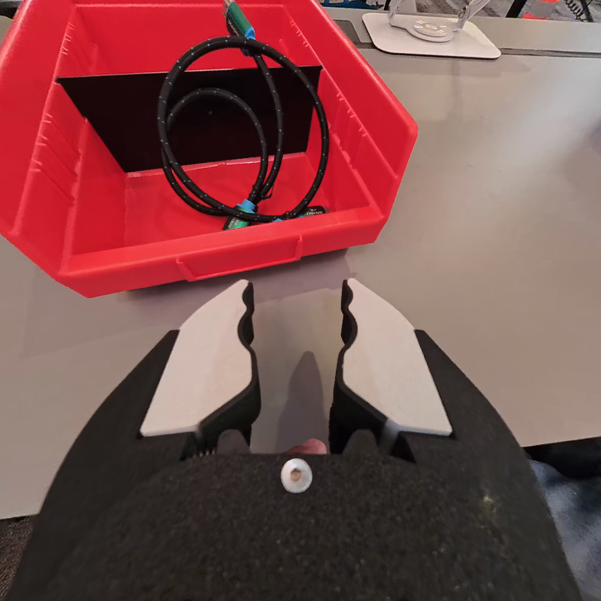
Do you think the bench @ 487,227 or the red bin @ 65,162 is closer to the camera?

the red bin

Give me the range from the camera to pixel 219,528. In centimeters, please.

4.2 centimeters

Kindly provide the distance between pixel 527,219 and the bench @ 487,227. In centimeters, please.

5.0 centimeters

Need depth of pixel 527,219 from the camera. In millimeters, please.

258 millimeters

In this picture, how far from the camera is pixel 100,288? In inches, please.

6.1 inches

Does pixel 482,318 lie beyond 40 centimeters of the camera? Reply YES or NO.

NO

